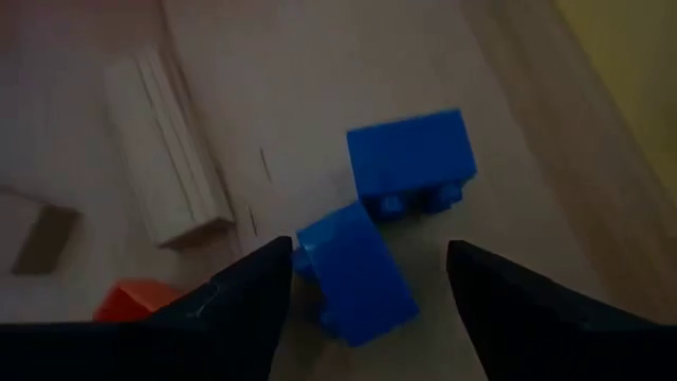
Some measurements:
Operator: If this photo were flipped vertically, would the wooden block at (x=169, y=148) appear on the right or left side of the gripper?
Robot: left
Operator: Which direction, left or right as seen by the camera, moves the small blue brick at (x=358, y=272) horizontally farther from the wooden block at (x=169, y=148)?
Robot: right
